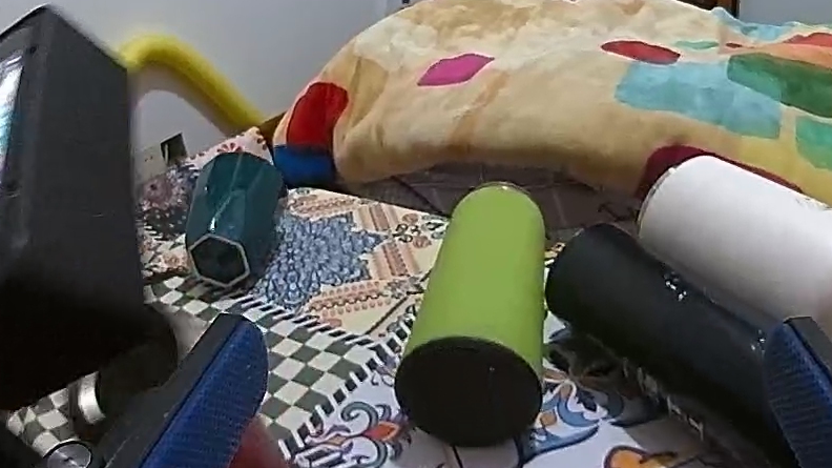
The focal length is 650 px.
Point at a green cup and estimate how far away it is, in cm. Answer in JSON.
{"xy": [469, 377], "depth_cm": 26.0}
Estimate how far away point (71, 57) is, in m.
0.109
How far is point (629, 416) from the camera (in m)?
0.288
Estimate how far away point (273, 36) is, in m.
1.645
